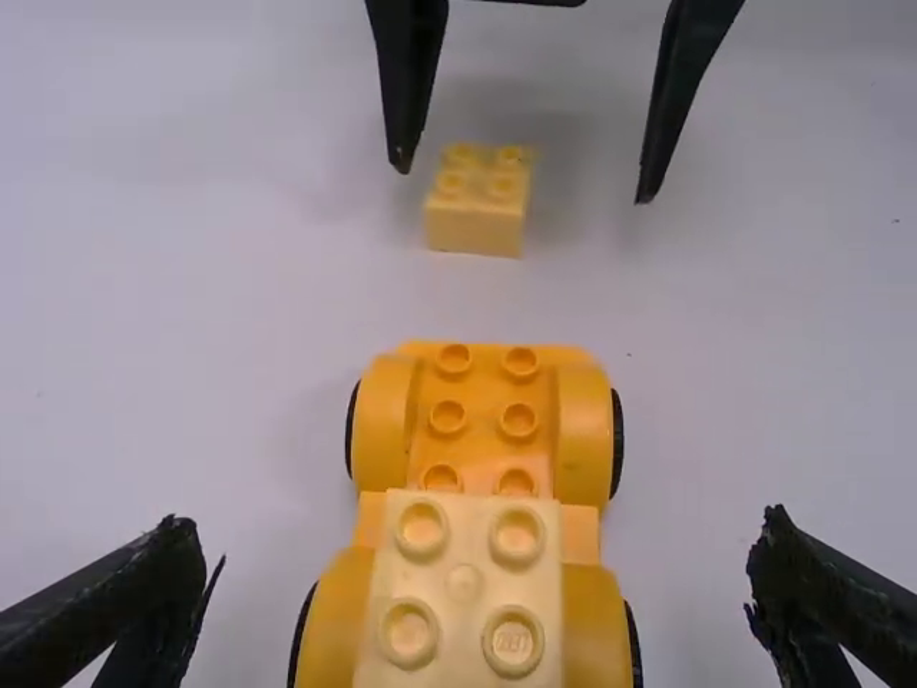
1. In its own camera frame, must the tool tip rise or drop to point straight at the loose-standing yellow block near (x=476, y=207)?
Up.
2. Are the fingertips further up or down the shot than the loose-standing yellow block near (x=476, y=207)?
Down.
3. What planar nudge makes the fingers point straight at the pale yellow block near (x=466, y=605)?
Left 0.1 cm / down 0.5 cm.
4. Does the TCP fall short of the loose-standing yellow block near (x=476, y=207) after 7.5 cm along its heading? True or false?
True.
